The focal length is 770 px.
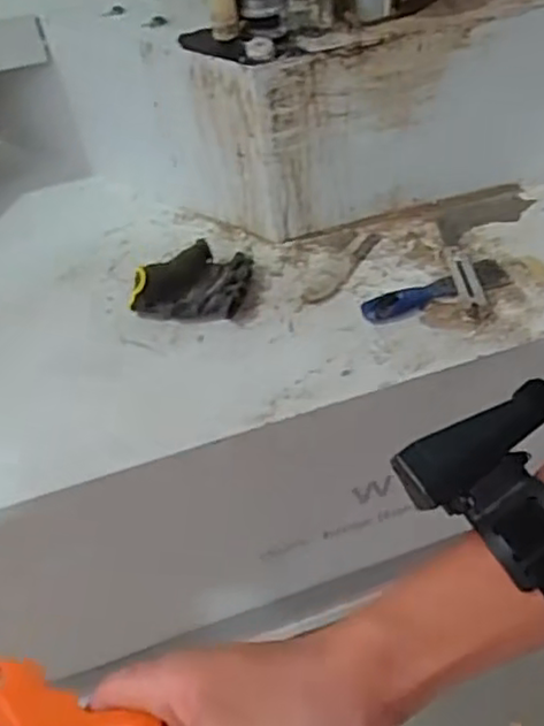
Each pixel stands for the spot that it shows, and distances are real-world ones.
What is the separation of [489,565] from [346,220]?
0.68 metres

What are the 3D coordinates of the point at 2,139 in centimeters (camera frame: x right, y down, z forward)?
(-40.2, -33.6, 116.1)

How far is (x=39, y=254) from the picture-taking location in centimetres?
98.9

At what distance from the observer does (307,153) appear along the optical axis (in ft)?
2.84

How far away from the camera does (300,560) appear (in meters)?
0.96

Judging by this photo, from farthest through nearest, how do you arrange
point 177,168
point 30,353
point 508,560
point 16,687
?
point 177,168, point 30,353, point 16,687, point 508,560

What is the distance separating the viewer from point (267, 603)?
99.6 centimetres

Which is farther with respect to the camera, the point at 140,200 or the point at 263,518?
the point at 140,200

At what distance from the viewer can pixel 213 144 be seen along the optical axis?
890mm

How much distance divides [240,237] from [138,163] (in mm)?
181

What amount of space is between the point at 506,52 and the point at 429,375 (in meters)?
0.39

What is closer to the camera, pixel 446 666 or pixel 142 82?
pixel 446 666

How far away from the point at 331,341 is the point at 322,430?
97 millimetres

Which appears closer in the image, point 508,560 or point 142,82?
point 508,560

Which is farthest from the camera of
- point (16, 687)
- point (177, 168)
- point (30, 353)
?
point (177, 168)

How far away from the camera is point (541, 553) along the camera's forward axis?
31.3 cm

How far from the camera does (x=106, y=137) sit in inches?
40.16

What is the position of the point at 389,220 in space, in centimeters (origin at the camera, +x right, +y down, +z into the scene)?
(14.8, -18.0, 94.7)

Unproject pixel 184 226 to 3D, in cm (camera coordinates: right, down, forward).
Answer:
(-11.3, -17.9, 99.8)

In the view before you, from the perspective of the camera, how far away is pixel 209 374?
0.83 meters

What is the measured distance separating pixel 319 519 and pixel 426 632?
59.2 cm

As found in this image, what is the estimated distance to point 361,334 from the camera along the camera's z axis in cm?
83.1

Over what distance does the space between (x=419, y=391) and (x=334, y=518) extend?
0.684 feet
